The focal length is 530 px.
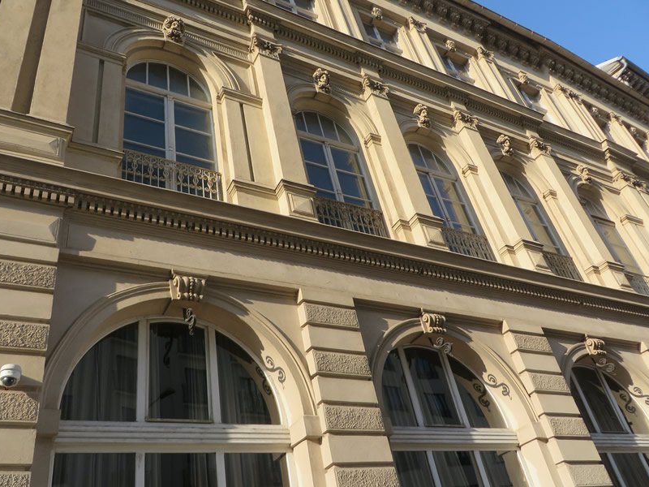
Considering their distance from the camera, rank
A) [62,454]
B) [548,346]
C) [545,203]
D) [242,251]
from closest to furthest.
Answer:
[62,454] → [242,251] → [548,346] → [545,203]

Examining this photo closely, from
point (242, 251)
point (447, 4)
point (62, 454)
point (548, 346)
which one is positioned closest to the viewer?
point (62, 454)

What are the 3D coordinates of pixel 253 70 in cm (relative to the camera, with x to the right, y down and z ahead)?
(-149, -364, 1119)

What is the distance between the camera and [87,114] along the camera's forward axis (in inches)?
322

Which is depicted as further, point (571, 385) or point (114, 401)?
point (571, 385)

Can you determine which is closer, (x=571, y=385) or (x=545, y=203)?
(x=571, y=385)

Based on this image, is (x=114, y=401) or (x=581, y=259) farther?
(x=581, y=259)

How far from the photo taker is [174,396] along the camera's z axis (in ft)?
21.1

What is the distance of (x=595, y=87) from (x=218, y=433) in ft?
74.3

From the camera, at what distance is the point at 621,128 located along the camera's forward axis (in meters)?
22.2

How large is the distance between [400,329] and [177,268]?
3.59 metres

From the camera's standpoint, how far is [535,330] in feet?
32.2

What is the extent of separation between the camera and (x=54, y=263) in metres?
6.02

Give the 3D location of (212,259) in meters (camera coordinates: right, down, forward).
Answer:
(-1.54, 0.22, 7.33)

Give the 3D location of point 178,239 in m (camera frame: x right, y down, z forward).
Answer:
(-1.99, -0.05, 7.24)

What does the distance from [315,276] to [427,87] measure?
849 centimetres

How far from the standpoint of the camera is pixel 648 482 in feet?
31.7

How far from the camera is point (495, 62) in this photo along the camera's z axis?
18841 mm

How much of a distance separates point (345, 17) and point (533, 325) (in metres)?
10.2

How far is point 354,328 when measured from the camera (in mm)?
7674

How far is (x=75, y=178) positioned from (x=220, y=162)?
2.86m

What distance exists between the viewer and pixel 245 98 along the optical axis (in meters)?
10.3

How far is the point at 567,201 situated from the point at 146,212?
11.3m
